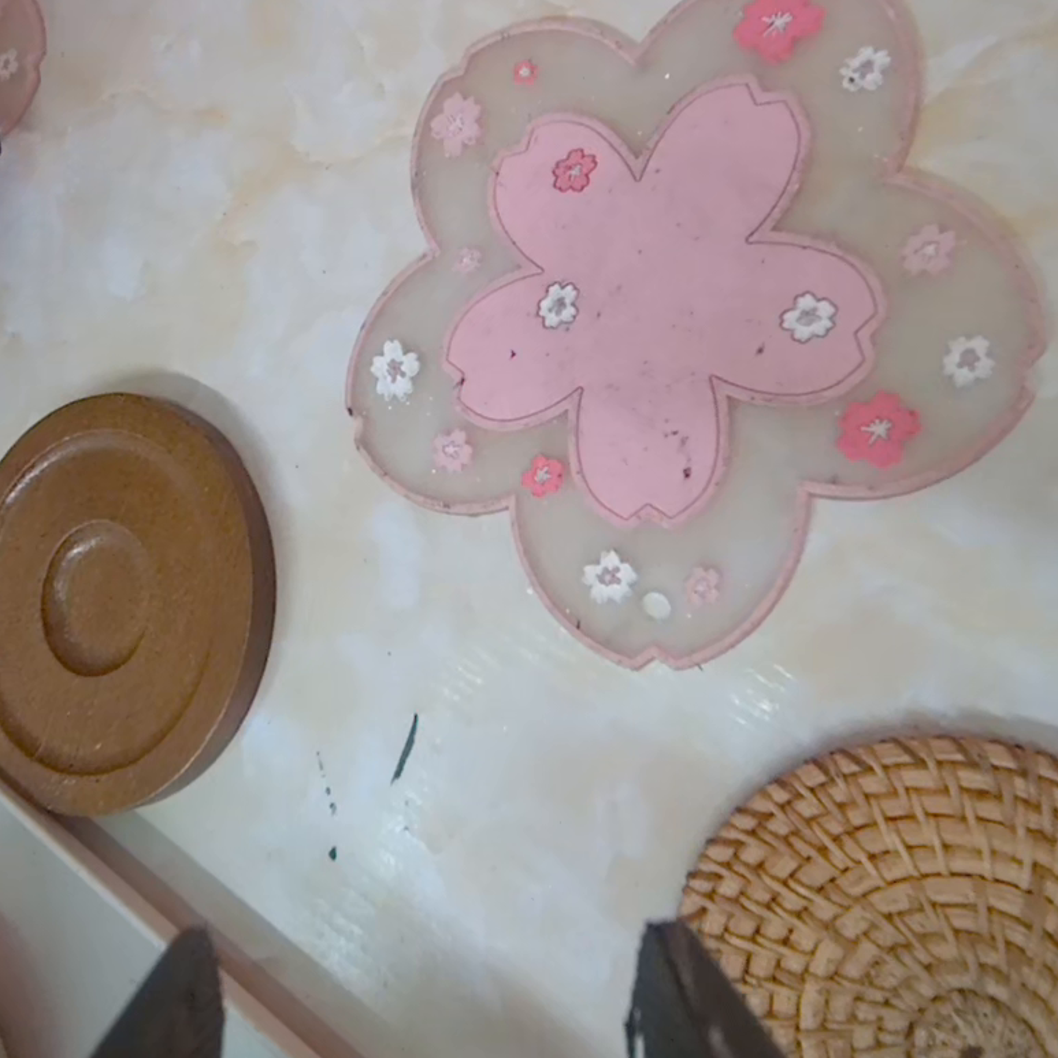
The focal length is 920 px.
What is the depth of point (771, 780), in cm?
19.0
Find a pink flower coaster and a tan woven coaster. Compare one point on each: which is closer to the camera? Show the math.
Pink flower coaster: at (709, 322), depth ≈ 20.9 cm
Tan woven coaster: at (1002, 960), depth ≈ 16.9 cm
Depths: 16.9 < 20.9
Answer: tan woven coaster
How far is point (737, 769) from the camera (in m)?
0.196
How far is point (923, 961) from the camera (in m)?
0.175
